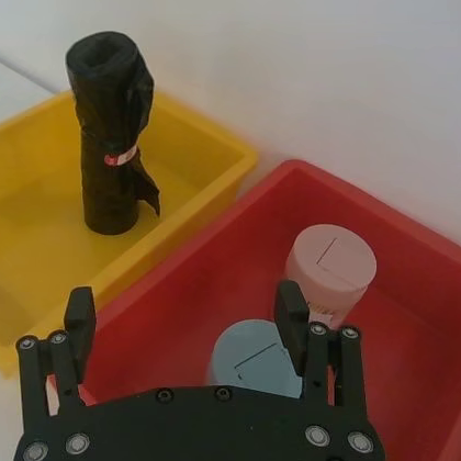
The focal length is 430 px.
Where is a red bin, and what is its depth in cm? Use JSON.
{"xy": [430, 269], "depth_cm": 29.1}
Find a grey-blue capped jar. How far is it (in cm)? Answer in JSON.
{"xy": [254, 358], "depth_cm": 21.1}
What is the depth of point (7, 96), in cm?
49.4
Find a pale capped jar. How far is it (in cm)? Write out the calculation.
Position in the image: (330, 265)
Endpoints: (293, 245), (361, 296)
Apparent size = √((361 - 293)² + (296 - 245)²) = 85 px
Real size ≈ 4.8 cm
Depth = focal length · real size / apparent size = 430 · 4.8 / 85 = 24.3 cm
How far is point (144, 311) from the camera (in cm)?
26.0
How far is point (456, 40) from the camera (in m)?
0.237
